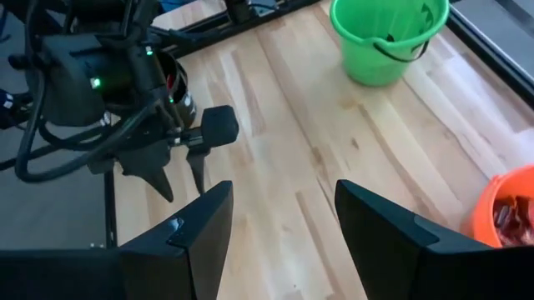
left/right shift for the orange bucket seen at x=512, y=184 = Right: 27.5 cm
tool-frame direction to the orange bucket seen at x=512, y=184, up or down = Down
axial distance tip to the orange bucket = 18.1 cm
